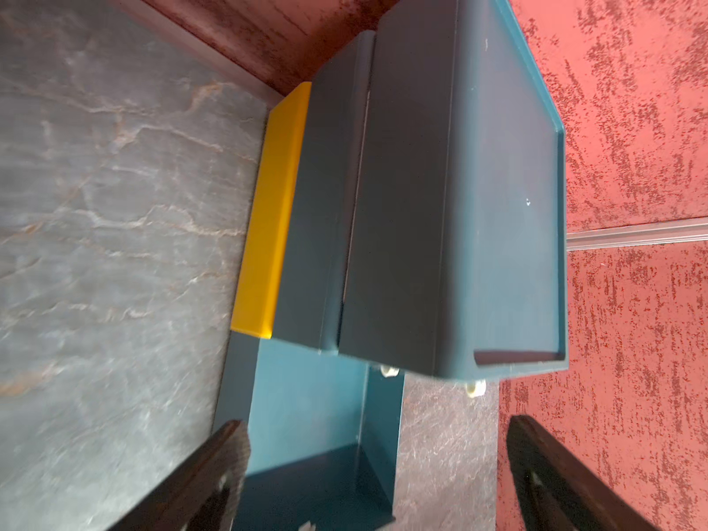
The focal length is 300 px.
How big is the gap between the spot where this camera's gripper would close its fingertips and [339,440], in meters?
0.30

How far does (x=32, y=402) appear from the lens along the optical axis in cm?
20.0

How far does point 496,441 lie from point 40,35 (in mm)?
855

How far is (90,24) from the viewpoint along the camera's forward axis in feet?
0.74

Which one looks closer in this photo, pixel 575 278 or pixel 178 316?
pixel 178 316

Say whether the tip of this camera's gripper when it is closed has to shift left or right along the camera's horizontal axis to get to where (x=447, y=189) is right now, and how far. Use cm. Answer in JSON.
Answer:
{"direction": "right", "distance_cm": 3.4}

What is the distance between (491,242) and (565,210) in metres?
0.15

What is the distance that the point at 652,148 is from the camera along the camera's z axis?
33.7cm

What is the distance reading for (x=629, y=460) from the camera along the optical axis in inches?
20.86

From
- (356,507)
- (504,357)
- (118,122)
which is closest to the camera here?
(504,357)

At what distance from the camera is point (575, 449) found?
59.3 centimetres

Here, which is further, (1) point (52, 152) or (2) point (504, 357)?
(1) point (52, 152)

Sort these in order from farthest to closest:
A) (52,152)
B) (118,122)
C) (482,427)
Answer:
(482,427) → (118,122) → (52,152)

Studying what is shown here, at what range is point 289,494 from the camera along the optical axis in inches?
12.15

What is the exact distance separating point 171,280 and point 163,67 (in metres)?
0.16

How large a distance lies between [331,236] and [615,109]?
1.096 ft

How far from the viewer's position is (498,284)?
5.90 inches

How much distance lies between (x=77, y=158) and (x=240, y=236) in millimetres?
117

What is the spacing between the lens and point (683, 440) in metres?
0.48

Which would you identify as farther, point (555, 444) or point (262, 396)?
point (262, 396)

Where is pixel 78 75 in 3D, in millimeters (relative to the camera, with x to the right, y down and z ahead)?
(-189, -123, 221)

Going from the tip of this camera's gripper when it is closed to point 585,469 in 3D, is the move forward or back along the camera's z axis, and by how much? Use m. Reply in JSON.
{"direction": "back", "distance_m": 0.029}

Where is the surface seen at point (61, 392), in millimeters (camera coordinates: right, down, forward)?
(-187, 76, 208)

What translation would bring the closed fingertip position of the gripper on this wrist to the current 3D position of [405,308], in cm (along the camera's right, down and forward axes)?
(1.6, -3.1, 4.0)

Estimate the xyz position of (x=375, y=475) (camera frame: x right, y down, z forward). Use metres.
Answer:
(0.027, 0.229, 0.347)

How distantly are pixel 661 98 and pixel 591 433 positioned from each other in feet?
1.99

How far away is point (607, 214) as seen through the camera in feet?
1.74
